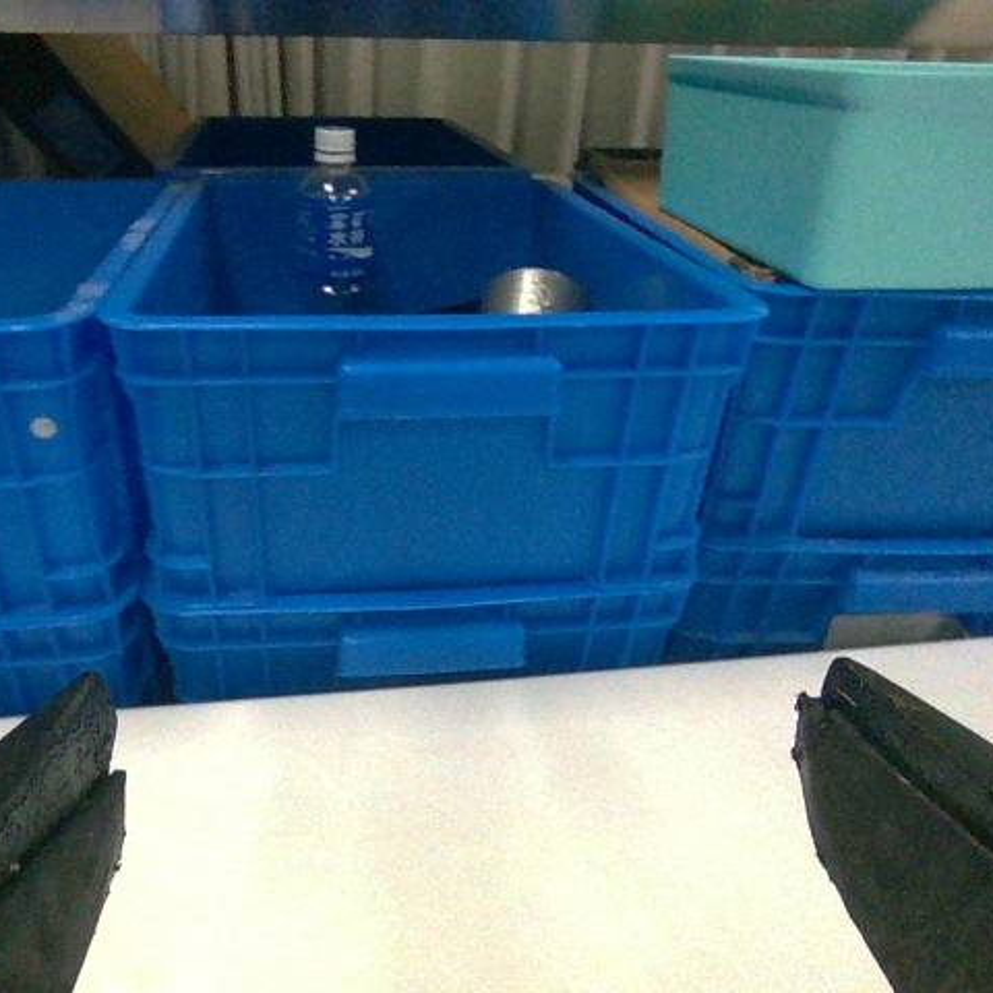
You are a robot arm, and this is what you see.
how much further forward from fingertips to the crate at (404, 449)
Answer in meters. No need to be exact. Answer: roughly 0.30 meters
